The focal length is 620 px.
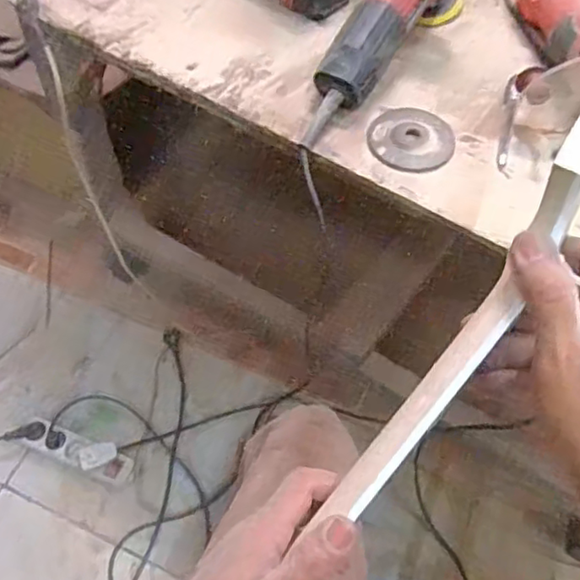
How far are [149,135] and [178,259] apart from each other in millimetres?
277

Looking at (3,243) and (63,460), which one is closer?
(63,460)

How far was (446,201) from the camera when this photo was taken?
0.592 m

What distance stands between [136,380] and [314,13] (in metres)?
0.795

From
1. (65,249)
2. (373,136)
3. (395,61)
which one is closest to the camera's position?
(373,136)

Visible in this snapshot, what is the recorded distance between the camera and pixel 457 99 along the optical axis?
0.671 metres

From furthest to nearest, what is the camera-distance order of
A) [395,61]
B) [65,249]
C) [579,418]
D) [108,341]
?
1. [65,249]
2. [108,341]
3. [395,61]
4. [579,418]

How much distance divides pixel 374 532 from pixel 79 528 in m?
0.519

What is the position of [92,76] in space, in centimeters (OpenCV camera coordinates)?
(-32.5, -35.3, 103.1)

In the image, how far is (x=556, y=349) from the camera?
11.01 inches

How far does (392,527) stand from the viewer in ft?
3.579

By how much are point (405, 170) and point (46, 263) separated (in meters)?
1.058

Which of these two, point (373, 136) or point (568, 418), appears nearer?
point (568, 418)

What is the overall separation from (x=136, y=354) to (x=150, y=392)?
0.296 feet

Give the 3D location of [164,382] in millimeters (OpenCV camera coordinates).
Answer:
(-250, 185, 1242)

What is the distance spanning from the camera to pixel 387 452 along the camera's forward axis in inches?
13.14

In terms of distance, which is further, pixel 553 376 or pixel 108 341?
pixel 108 341

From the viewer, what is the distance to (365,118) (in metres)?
0.652

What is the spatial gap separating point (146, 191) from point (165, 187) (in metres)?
0.041

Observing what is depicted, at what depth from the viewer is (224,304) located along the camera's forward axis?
1285mm

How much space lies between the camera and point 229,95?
2.210 ft

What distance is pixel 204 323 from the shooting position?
1277 mm

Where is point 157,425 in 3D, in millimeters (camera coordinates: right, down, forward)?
(-250, 256, 1180)
